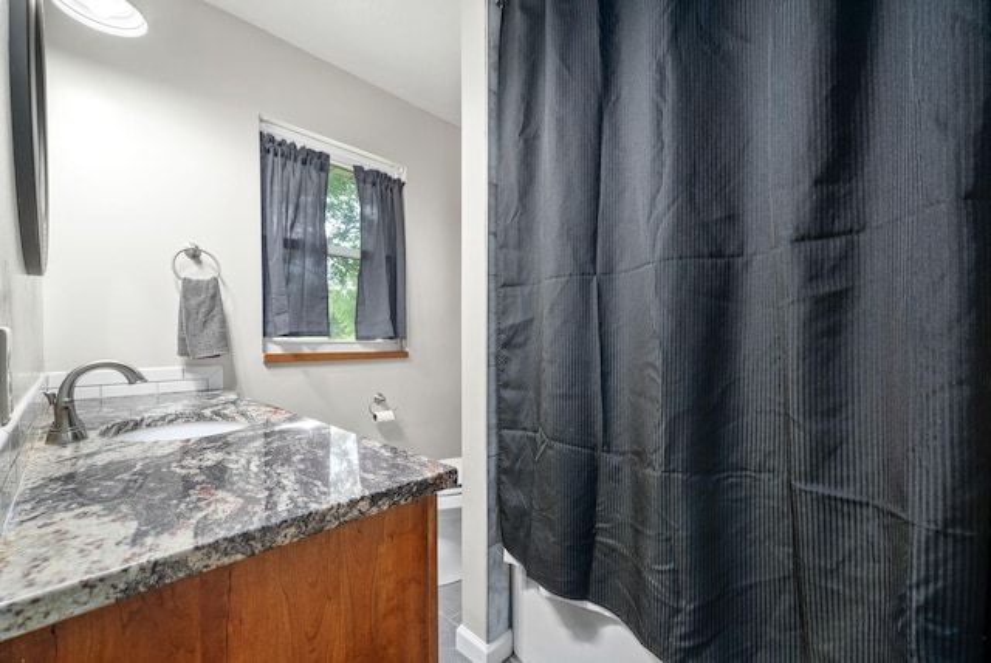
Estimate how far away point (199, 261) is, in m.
1.537
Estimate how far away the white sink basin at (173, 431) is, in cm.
108.7
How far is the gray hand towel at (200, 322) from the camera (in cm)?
149.0
